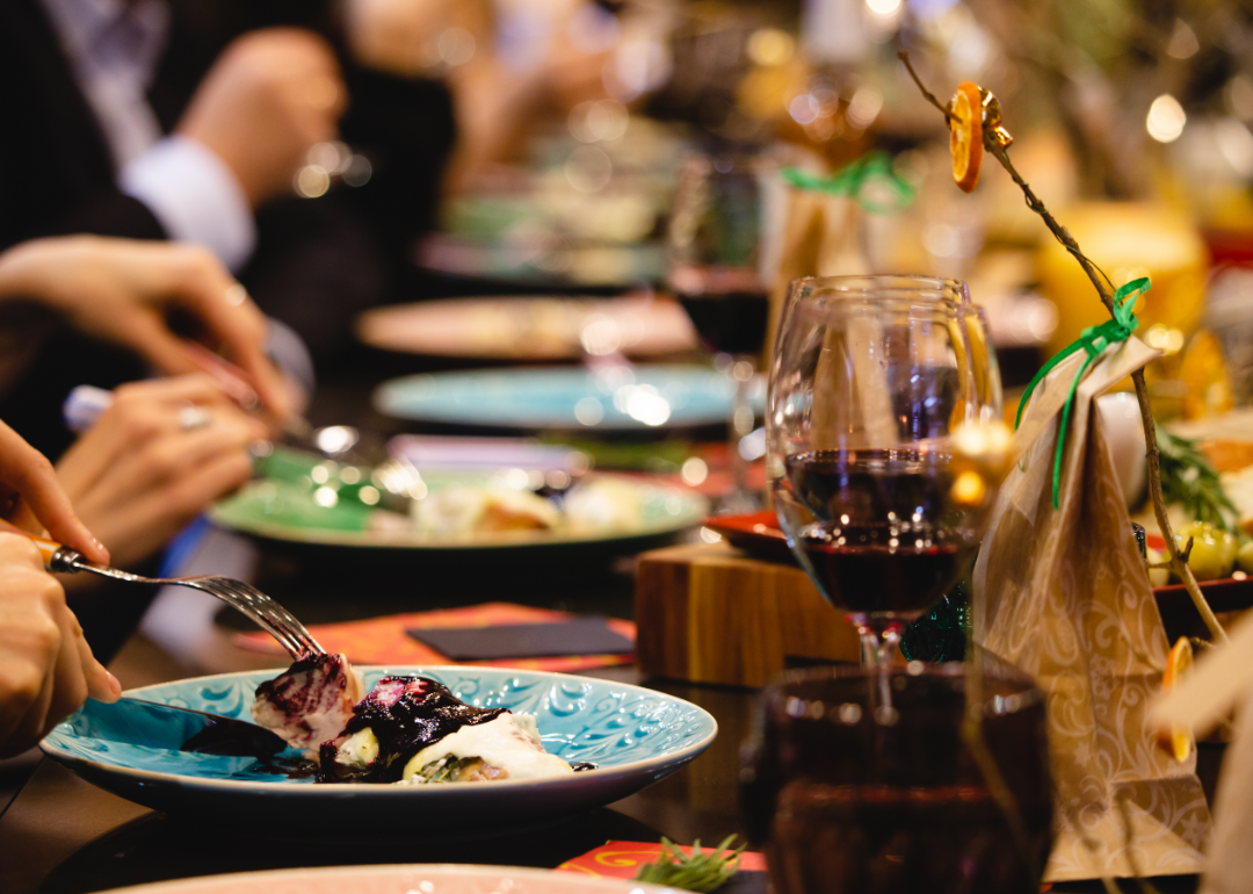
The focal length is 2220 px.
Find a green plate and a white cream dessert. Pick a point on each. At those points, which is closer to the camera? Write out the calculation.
Green plate: at (348, 518), depth ≈ 145.3 cm
White cream dessert: at (397, 727), depth ≈ 84.2 cm
Depths: 84.2 < 145.3
Closer: white cream dessert
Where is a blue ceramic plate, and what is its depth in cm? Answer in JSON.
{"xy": [453, 808], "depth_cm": 78.1}
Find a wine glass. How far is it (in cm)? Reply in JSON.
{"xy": [880, 445], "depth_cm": 79.0}
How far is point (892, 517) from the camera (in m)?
0.78
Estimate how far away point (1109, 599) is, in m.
0.83
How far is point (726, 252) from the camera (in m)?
1.47
